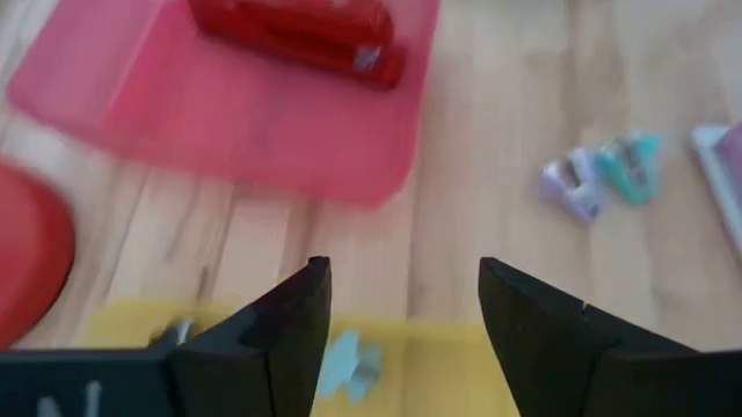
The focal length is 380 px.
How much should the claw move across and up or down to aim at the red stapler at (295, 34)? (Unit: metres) 0.073 metres left / 0.087 metres up
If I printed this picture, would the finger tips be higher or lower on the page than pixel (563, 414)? higher
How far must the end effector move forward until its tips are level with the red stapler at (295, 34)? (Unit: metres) 0.230 metres
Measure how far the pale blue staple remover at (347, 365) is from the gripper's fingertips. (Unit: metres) 0.112 metres
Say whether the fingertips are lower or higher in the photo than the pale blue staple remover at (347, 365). higher
